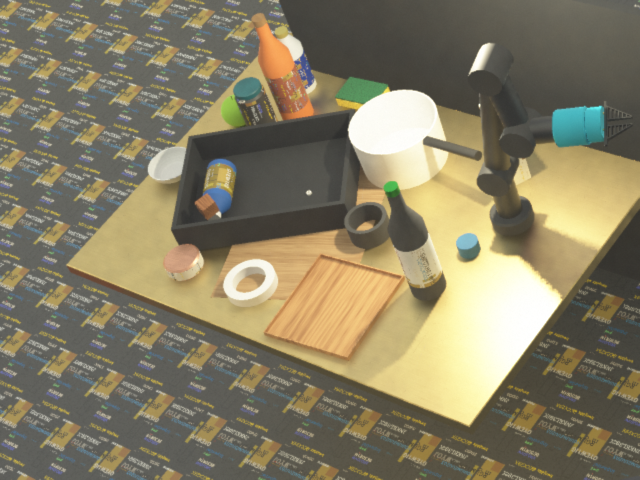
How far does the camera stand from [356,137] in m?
4.18

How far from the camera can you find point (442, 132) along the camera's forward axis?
4.14m

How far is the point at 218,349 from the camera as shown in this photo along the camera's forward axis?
483.0 cm

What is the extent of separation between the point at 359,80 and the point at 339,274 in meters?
0.59

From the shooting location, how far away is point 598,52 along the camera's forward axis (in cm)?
401.9

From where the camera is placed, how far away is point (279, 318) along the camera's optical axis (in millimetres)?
3973

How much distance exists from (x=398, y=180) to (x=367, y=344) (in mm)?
439

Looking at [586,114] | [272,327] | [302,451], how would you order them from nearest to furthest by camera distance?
[586,114] < [272,327] < [302,451]

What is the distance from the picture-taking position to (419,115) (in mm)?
4222

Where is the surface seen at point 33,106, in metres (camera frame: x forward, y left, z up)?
(5.775, 0.877, 0.409)

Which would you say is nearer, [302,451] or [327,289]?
[327,289]

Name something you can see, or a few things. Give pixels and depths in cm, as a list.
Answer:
- pot [402, 139]: 424.3 cm

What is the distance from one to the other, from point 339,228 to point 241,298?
273 mm

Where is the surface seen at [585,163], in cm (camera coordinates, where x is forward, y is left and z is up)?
(402.6, -56.6, 16.3)

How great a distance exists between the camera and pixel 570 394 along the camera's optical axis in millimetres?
4393

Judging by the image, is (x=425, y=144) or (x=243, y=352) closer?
(x=425, y=144)

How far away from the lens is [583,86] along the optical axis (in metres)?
4.14

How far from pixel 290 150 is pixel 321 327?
57.1 cm
